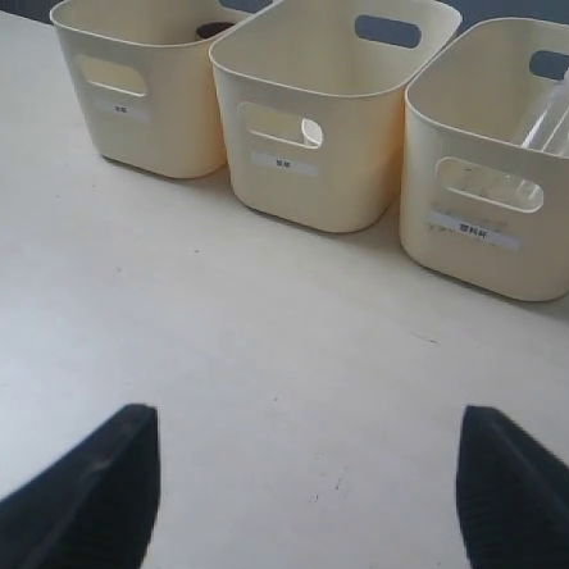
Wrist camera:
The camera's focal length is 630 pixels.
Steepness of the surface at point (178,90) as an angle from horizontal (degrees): 84
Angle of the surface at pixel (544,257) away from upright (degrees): 4
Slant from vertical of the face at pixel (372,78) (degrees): 8
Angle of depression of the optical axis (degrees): 42
